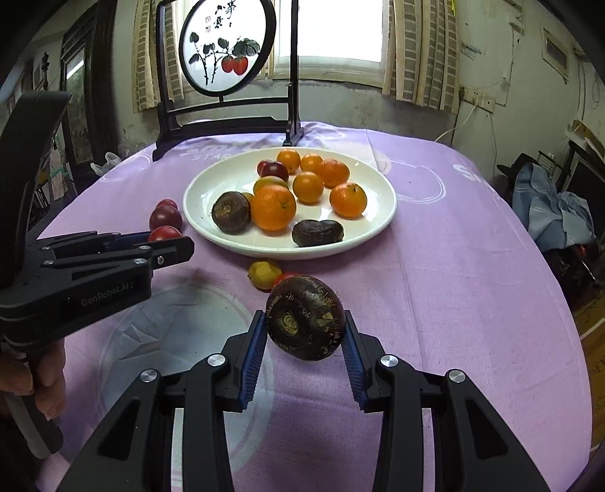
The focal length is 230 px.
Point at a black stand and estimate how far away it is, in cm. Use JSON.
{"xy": [173, 132], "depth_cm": 48.1}
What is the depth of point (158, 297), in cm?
18.4
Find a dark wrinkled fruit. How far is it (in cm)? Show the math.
Pixel: (303, 311)
Opposite edges: (268, 298), (343, 337)
Span in pixels = sqrt((343 - 268)**2 + (337 - 298)**2) = 85 px
Real span ~ 4.0 cm
Distance = focal length * real span / span in pixels = 230 * 4.0 / 85 = 10.8 cm
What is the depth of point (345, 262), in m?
0.218
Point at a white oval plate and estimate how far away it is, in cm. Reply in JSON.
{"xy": [234, 173], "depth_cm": 32.5}
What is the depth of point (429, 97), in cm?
66.0
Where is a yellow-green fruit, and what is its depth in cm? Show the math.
Pixel: (263, 274)
Opposite edges: (254, 286), (271, 262)
Span in pixels = sqrt((271 - 254)**2 + (286 - 262)**2) = 29 px
Real span ~ 2.4 cm
Distance = focal length * real span / span in pixels = 230 * 2.4 / 29 = 19.0 cm
